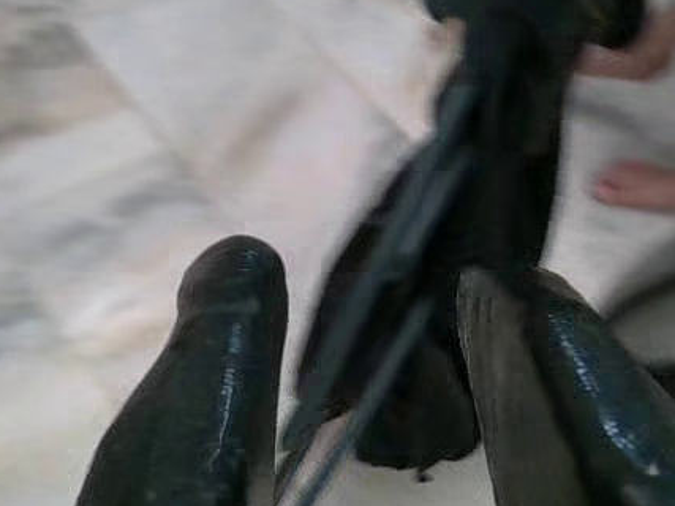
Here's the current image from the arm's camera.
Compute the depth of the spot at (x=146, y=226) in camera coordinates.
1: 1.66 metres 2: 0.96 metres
2
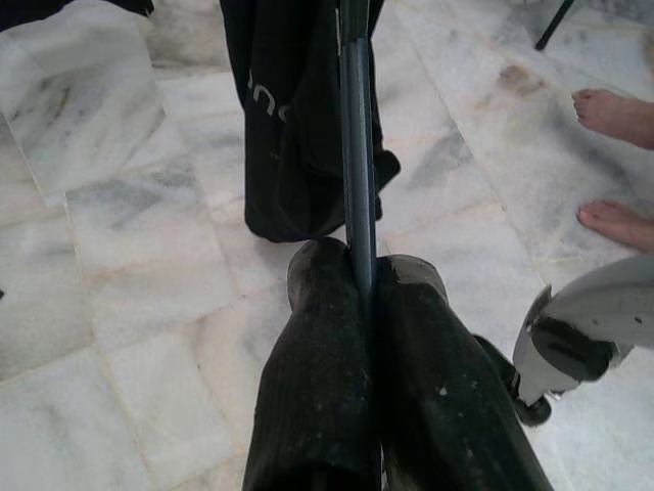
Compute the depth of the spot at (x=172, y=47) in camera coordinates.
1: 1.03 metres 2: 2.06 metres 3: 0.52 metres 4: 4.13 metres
1
